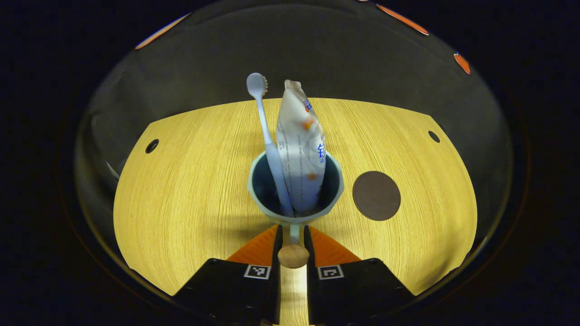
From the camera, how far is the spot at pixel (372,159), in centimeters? 29.6 centimeters.
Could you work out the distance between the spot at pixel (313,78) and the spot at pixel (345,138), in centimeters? It's about 19.2 centimeters.
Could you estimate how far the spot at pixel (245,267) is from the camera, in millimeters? The spot at pixel (245,267) sits about 65 millimeters away.
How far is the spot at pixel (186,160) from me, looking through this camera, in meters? Roughly 0.299 meters.
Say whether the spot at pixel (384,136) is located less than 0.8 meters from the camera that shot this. Yes.
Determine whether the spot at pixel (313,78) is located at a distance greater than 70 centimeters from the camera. No.
